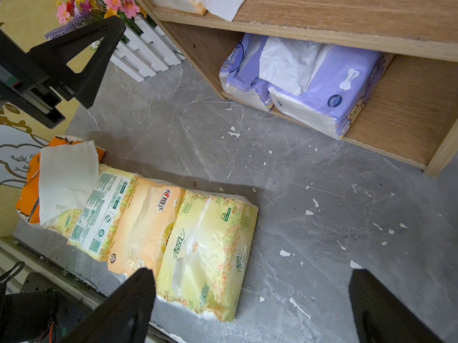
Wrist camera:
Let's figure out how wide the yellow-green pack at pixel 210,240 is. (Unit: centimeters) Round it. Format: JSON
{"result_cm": 10}
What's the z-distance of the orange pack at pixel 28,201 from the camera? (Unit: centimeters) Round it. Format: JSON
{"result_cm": 40}
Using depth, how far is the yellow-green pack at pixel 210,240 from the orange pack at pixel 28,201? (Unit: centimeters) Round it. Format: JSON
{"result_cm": 37}
